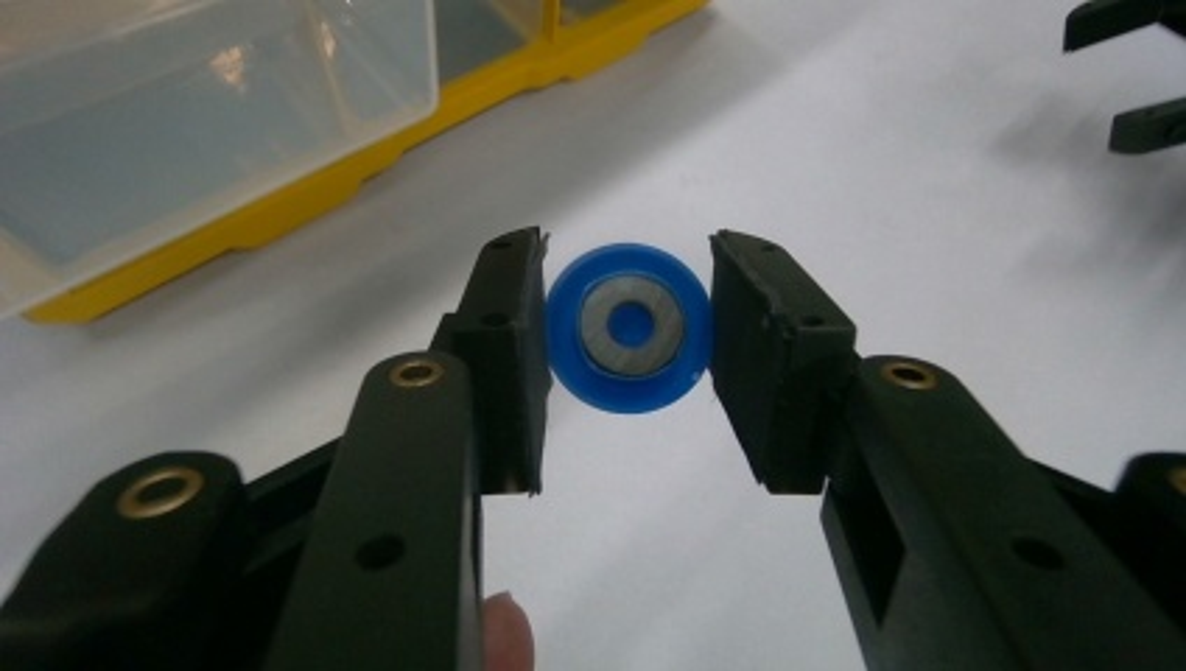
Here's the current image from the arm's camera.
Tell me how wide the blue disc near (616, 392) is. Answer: 1.1 inches
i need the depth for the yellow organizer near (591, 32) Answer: 13.0 inches
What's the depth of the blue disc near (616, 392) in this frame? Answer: 3.9 inches
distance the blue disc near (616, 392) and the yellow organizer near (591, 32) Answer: 11.4 inches
